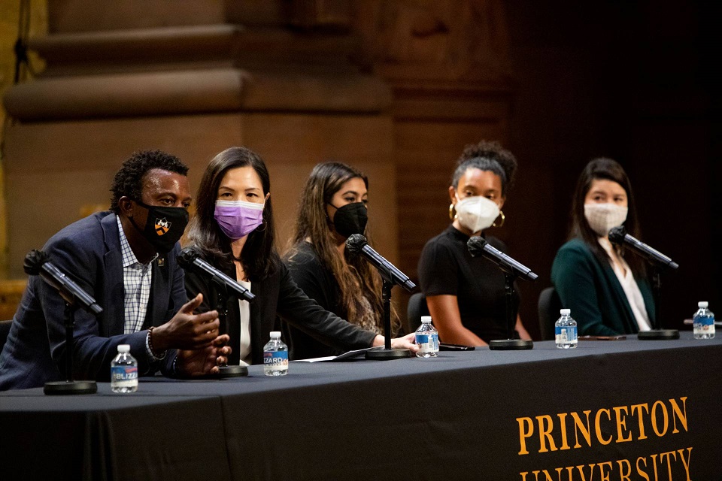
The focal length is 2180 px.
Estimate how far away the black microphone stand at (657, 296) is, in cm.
860.9
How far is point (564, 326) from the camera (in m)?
7.848
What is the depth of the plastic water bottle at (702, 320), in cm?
853.1
